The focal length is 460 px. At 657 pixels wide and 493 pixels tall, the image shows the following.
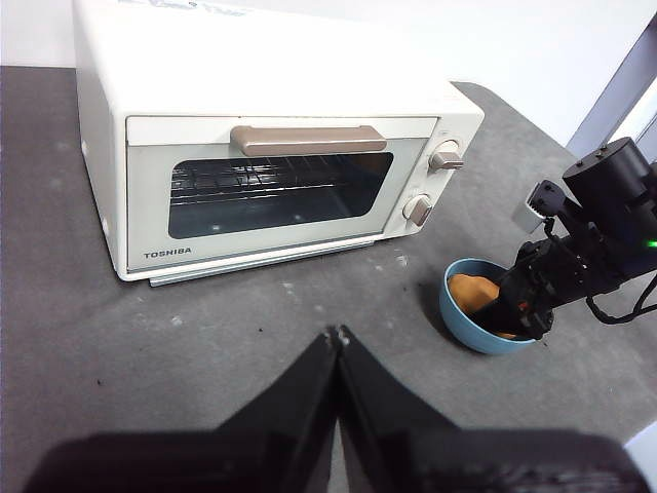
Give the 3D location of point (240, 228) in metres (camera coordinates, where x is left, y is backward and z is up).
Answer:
(0.094, -0.461, 0.018)

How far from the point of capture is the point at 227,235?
0.454 meters

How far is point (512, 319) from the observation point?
487 mm

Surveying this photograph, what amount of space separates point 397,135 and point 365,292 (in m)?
0.189

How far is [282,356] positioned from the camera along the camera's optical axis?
0.450 m

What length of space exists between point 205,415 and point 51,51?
59.8cm

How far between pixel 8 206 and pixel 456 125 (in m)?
0.472

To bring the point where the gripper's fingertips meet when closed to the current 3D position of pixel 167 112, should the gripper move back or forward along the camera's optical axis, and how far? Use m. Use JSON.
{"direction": "forward", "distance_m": 0.205}

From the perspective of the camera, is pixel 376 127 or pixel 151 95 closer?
pixel 151 95

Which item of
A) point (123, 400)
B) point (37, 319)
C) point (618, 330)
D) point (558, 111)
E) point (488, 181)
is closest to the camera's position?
point (123, 400)

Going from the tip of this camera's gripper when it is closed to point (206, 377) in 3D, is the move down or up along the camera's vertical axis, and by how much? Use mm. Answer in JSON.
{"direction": "down", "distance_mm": 86}

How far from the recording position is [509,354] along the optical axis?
1.772ft

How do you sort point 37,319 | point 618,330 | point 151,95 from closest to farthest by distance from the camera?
point 151,95, point 37,319, point 618,330

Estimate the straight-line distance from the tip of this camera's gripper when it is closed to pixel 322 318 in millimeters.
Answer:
378

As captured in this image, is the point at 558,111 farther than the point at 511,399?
Yes

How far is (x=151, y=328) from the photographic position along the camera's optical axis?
1.422 feet

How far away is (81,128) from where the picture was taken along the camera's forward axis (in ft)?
1.679

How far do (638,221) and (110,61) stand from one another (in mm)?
430

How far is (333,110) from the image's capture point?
0.394 metres

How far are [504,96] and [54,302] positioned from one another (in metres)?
1.231

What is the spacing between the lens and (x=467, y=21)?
1.032 meters

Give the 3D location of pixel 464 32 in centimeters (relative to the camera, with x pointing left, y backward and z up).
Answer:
(-28.9, -105.4, 48.3)

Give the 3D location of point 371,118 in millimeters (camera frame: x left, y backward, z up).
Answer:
(-31, -416, 115)

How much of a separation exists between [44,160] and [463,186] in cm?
60.5

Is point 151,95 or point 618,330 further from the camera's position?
point 618,330

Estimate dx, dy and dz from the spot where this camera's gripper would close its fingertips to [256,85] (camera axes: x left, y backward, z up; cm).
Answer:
(6.7, -26.3, 16.3)

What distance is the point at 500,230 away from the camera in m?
0.721
